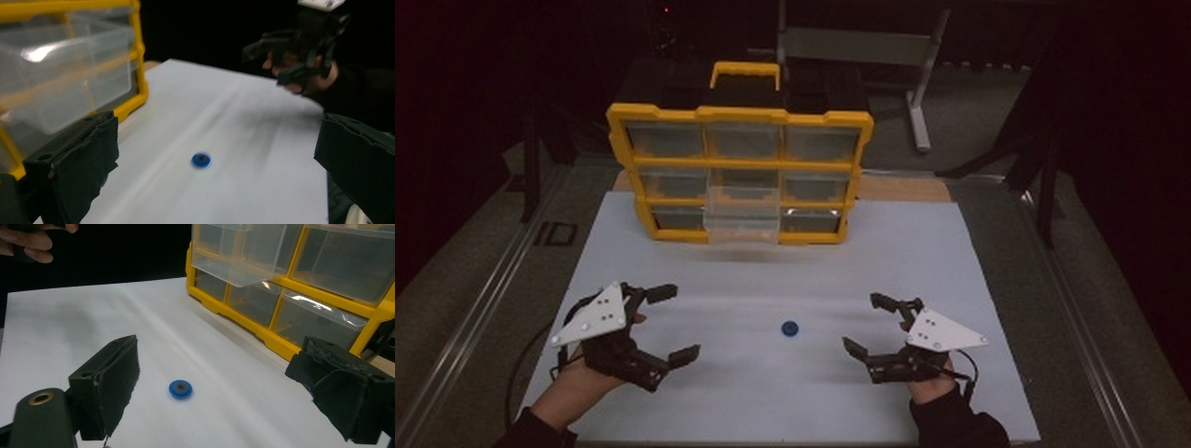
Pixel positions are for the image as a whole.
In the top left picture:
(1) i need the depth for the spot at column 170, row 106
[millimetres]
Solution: 461mm
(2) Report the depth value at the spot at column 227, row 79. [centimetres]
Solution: 60.2cm
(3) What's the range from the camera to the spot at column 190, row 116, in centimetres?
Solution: 42.9cm
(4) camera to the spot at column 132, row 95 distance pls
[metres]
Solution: 0.432m
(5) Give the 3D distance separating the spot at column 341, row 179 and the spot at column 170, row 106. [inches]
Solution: 15.8in
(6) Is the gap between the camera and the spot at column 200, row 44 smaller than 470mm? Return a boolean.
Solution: false
